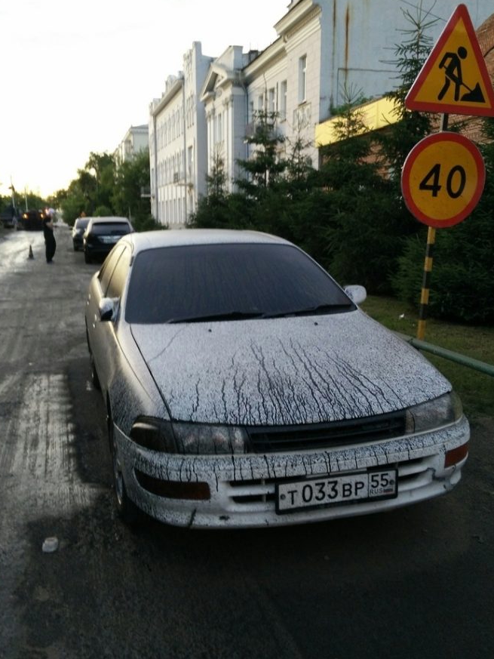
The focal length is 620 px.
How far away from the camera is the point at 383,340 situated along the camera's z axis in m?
3.78

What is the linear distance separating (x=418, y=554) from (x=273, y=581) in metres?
0.79

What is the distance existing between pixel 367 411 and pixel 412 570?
33.0 inches

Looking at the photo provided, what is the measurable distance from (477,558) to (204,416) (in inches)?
62.9

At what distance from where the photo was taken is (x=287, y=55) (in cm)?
2711

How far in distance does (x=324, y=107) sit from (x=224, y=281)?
21.5 m

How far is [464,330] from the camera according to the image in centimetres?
854

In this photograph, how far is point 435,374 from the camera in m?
3.36

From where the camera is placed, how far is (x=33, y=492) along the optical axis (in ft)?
12.7

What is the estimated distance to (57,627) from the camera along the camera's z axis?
8.55 ft

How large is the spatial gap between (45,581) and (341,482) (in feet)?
4.86

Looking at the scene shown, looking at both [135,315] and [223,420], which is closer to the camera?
[223,420]

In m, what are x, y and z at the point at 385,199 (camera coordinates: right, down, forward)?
(2.54, -2.39, 11.40)

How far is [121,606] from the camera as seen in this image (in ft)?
9.01

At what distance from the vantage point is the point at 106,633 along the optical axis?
2.57 meters

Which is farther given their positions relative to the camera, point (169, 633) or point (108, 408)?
point (108, 408)

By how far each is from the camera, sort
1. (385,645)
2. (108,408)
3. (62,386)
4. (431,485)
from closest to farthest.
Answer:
(385,645) < (431,485) < (108,408) < (62,386)

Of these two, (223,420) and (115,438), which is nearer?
(223,420)

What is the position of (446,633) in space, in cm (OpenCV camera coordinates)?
(83, 127, 260)

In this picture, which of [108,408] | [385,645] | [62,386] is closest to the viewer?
[385,645]

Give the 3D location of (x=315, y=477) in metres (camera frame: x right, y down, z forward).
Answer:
(0.31, 0.67, 2.81)

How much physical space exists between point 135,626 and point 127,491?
74 cm

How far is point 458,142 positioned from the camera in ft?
16.4
